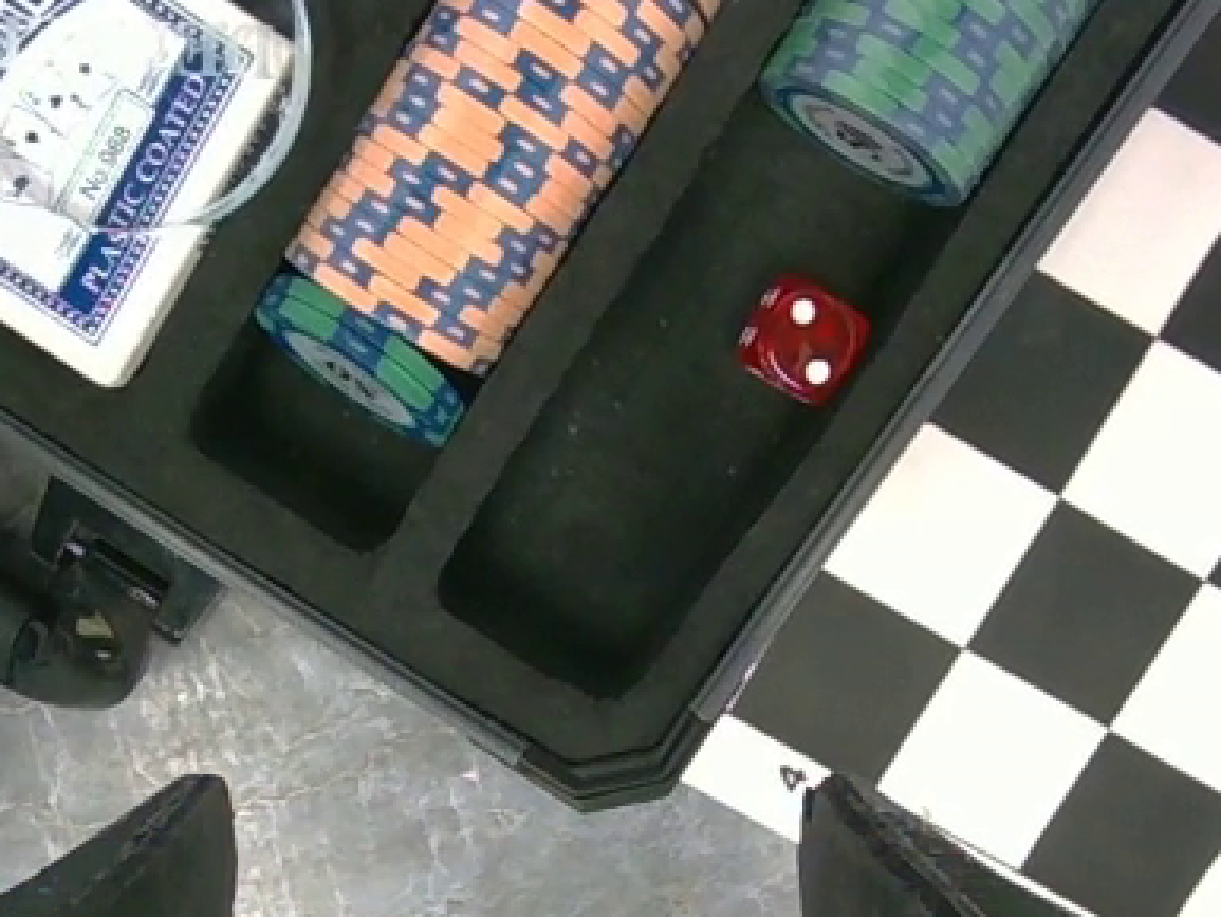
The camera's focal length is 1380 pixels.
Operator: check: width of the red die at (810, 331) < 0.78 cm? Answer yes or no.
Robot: No.
